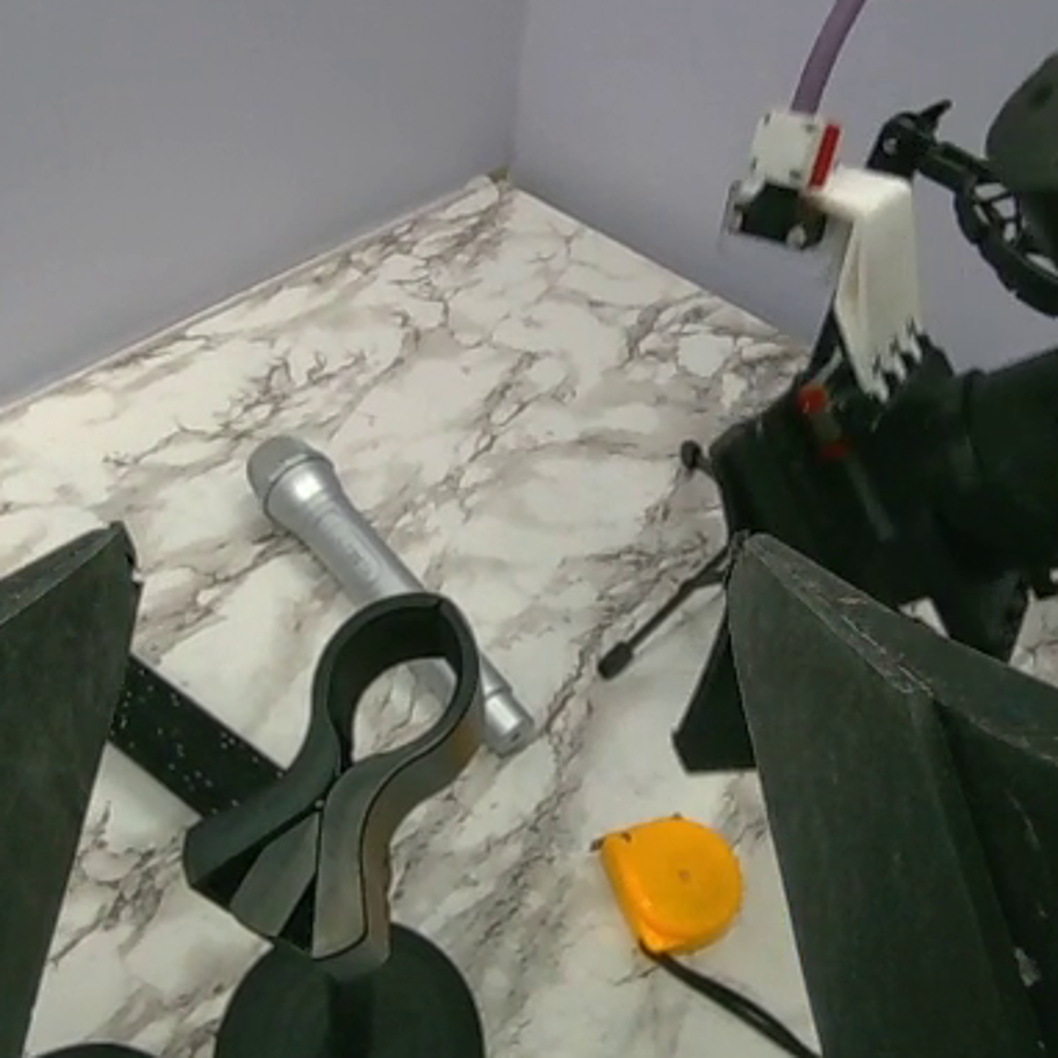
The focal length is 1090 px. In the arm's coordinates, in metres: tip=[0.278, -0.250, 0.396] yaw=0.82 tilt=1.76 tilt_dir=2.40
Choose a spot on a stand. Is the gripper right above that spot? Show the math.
Stand: at (336, 871)
Spot straight below the gripper: below the image
Gap right in the image ≈ -0.017 m
Gap up in the image ≈ 0.033 m
Image right, in the arm's axes = (cos(yaw), sin(yaw)) = (cos(0.82), sin(0.82)) = (0.682, 0.731)
Image up, in the arm's axes = (-sin(yaw), cos(yaw)) = (-0.731, 0.682)
Move = gap right × image right + gap up × image up = -0.017 × (0.682, 0.731) + 0.033 × (-0.731, 0.682) = (-0.036, 0.010) m
Target = tip + move = (0.278, -0.250) + (-0.036, 0.010) = (0.242, -0.240) m
Distance to move = √((-0.036)² + 0.010²) = 0.037 m
Lined up (within 0.02 m)? 0.037 ≥ 0.02, so no
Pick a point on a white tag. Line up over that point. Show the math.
White tag: at (790, 156)
Spot straight below the gripper: below the image
Gap right in the image ≈ 0.094 m
Gap up in the image ≈ 0.171 m
Image right, in the arm's axes = (cos(yaw), sin(yaw)) = (cos(0.82), sin(0.82)) = (0.682, 0.731)
Image up, in the arm's axes = (-sin(yaw), cos(yaw)) = (-0.731, 0.682)
Move = gap right × image right + gap up × image up = 0.094 × (0.682, 0.731) + 0.171 × (-0.731, 0.682) = (-0.061, 0.185) m
Target = tip + move = (0.278, -0.250) + (-0.061, 0.185) = (0.217, -0.065) m
Distance to move = √((-0.061)² + 0.185²) = 0.195 m
Lined up already (within 0.02 m)? 0.195 ≥ 0.02, so no
